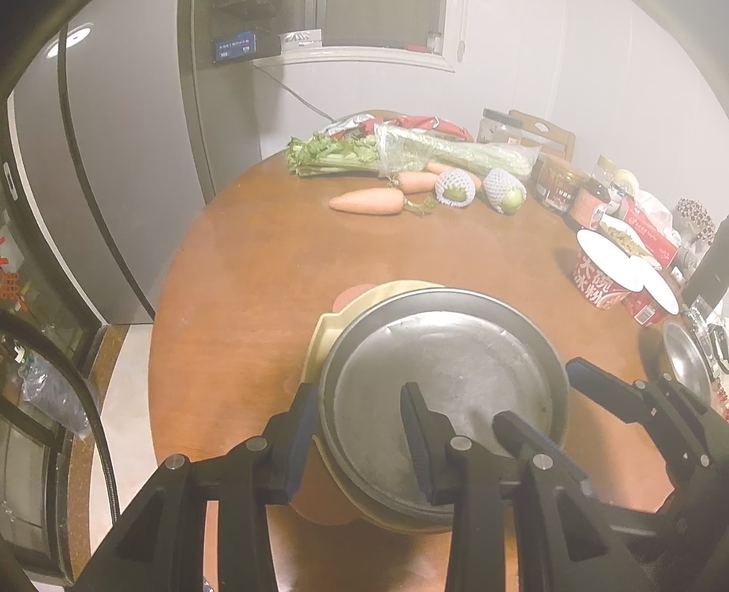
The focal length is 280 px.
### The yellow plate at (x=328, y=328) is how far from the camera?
16.3cm

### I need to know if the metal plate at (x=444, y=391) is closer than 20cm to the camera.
yes

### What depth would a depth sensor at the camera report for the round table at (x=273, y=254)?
26.8cm

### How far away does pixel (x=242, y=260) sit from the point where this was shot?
26.1cm

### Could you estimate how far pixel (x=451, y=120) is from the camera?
108.6cm

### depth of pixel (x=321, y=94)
96.0cm

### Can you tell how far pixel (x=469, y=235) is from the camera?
31.1cm

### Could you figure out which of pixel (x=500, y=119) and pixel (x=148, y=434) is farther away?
pixel (x=148, y=434)

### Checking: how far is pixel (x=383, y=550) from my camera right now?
11.6cm

